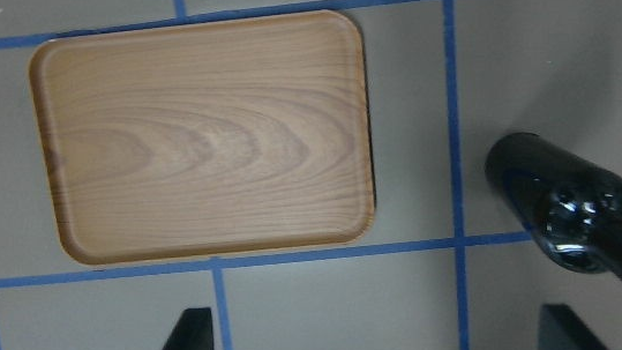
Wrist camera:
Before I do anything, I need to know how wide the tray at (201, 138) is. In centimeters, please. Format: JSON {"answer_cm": 31}
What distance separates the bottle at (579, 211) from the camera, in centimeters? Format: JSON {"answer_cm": 35}
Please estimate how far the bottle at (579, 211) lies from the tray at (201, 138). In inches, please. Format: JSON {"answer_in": 13}
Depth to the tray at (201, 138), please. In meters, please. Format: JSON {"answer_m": 0.51}
